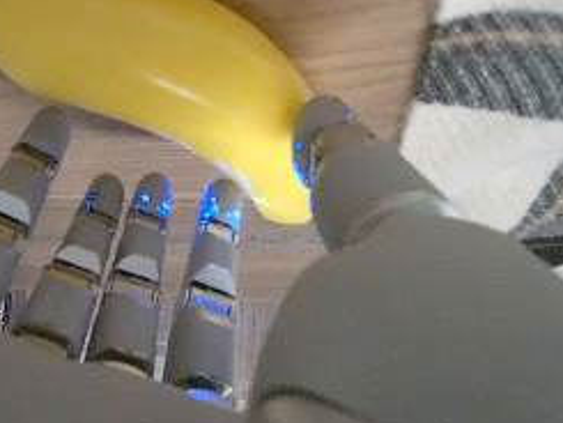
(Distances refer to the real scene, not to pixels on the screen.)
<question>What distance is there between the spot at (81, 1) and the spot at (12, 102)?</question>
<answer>9.9 centimeters</answer>
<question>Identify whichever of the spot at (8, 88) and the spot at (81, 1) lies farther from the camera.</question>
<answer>The spot at (8, 88), by depth.</answer>
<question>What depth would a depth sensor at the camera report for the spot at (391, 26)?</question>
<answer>15.2 centimeters or so.</answer>
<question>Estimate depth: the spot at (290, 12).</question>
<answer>Estimated at 14.5 centimeters.</answer>
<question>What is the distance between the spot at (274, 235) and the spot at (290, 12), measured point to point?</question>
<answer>About 20.3 centimeters.</answer>
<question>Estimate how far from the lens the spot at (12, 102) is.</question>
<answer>Looks like 18.8 centimeters.</answer>
